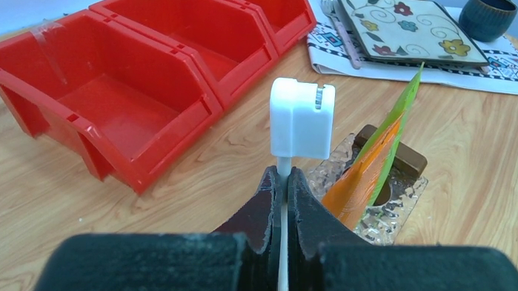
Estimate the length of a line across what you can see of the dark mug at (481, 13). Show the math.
Real size ≈ 8.5 cm
Edges: (465, 6), (508, 27)
Size in the image = sqrt((508 - 465)^2 + (27 - 6)^2) = 48 px
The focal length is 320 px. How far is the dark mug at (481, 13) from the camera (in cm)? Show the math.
Distance from the camera = focal length * real size / size in the image = 320 * 8.5 / 48 = 56.7 cm
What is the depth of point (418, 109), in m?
0.432
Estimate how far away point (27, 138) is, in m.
0.313
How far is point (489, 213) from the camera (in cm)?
33.3
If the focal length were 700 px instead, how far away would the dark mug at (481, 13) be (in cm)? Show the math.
Distance from the camera = focal length * real size / size in the image = 700 * 8.5 / 48 = 124.0 cm
